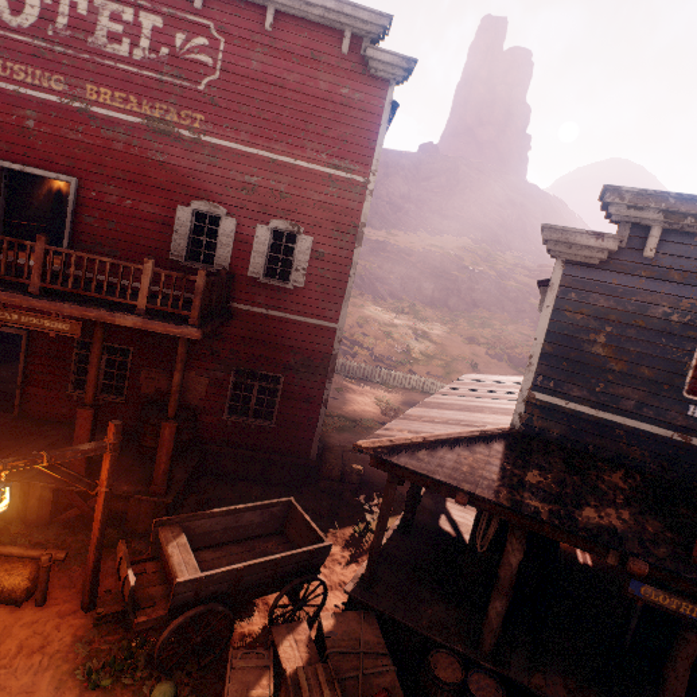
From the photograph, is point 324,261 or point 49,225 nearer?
point 324,261

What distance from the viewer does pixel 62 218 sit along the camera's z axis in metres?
15.6

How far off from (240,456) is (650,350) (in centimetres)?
1052

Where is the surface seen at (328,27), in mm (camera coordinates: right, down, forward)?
(-468, -8091, 10661)

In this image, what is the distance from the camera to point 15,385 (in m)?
13.9

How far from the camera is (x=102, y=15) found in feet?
34.1

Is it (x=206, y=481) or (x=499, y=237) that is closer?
(x=206, y=481)

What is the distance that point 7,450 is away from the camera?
33.9 feet

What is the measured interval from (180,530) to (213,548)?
88 cm

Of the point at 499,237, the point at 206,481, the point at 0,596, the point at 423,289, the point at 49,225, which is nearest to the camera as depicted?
the point at 0,596

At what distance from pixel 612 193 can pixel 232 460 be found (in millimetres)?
11371

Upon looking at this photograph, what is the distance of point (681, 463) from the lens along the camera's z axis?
7.07 metres

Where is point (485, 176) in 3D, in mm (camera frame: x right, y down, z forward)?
(23968, -30046, 72802)

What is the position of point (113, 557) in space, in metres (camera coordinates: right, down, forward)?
(-4.65, 4.16, 9.09)

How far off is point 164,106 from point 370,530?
11802 mm

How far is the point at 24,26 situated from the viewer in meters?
10.4

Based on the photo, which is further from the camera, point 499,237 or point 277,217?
point 499,237

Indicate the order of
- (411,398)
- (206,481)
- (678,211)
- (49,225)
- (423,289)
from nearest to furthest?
(678,211), (206,481), (49,225), (411,398), (423,289)

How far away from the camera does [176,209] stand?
11237 mm

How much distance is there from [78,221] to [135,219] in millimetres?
1334

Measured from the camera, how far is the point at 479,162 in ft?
246

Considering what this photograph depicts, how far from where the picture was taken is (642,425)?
7.27 meters

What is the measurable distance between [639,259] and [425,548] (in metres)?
7.27
